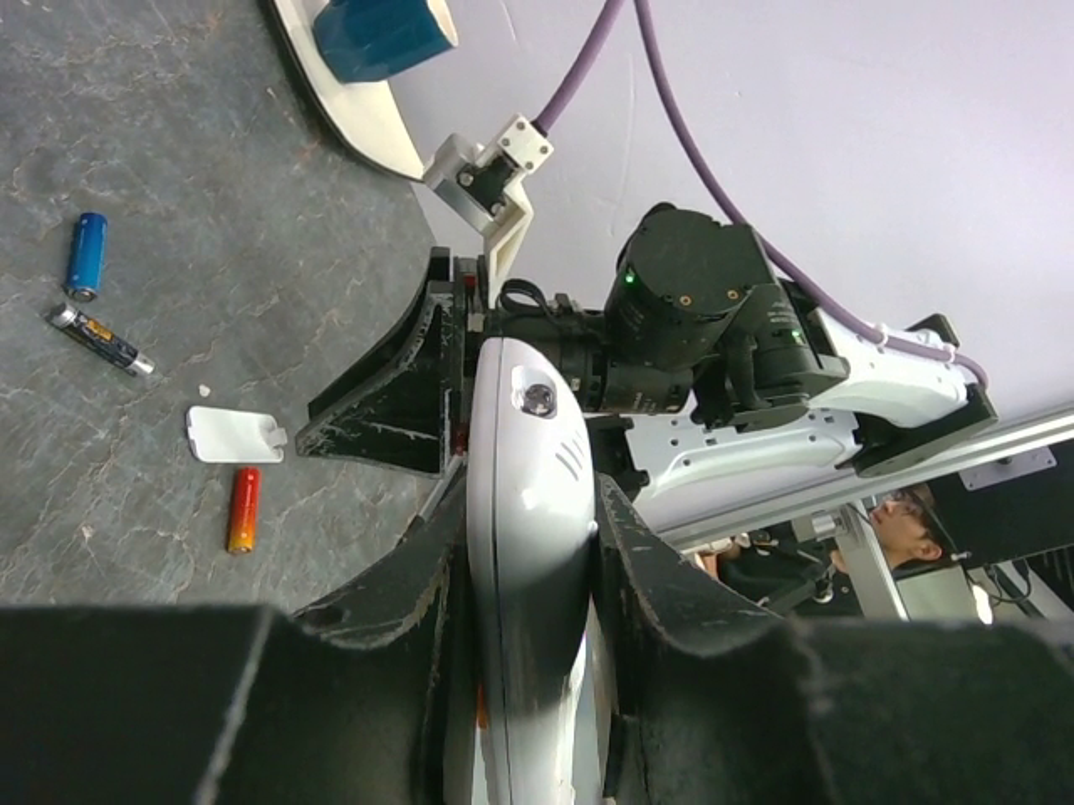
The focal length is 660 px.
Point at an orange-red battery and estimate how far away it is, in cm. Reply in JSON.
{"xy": [247, 478], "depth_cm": 32.2}
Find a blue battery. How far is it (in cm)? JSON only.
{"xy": [91, 233], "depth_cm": 28.1}
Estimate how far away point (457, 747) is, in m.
0.09
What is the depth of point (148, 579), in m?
0.26
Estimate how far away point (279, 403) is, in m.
0.38
